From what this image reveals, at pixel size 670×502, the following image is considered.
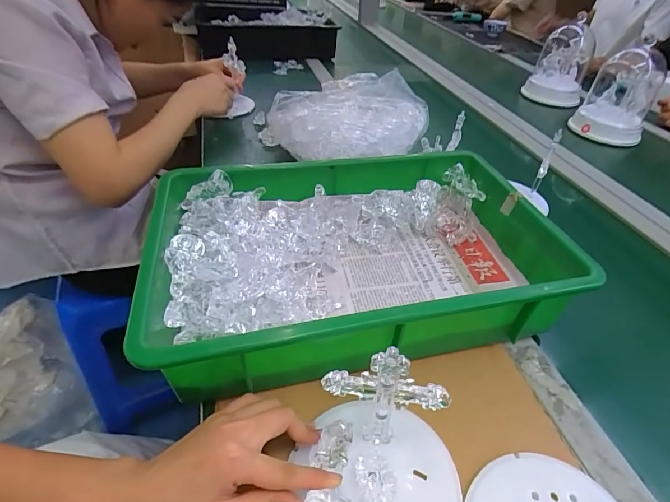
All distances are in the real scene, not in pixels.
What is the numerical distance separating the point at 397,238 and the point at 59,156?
48.2cm

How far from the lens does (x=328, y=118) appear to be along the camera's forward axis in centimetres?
60.3

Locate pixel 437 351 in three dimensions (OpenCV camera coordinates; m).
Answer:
(0.104, 0.101, 0.383)

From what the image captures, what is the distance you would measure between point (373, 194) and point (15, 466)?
0.43m

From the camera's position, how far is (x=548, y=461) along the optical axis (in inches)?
11.91

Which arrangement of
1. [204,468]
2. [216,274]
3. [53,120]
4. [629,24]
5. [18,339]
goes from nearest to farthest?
[204,468] → [216,274] → [53,120] → [18,339] → [629,24]

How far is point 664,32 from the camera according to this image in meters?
1.39

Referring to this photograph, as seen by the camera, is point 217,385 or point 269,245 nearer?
point 217,385

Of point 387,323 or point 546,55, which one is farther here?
point 546,55

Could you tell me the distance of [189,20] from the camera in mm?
1203

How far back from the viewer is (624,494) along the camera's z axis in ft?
0.96

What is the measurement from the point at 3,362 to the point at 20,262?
0.55 meters

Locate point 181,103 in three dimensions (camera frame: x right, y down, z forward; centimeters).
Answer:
(-27.8, -26.9, 71.5)

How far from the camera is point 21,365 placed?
3.478 ft

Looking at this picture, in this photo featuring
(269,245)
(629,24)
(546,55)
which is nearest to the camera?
(269,245)

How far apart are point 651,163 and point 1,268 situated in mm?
1529

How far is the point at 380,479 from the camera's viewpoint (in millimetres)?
280

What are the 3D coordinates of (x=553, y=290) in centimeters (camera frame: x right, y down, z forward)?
(19.3, 3.5, 32.9)

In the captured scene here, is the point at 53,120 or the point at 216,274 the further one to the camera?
the point at 53,120

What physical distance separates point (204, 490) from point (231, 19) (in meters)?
1.22

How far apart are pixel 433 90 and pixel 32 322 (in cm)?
127.4

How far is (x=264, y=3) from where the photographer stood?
51.19 inches

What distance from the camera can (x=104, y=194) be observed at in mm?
587
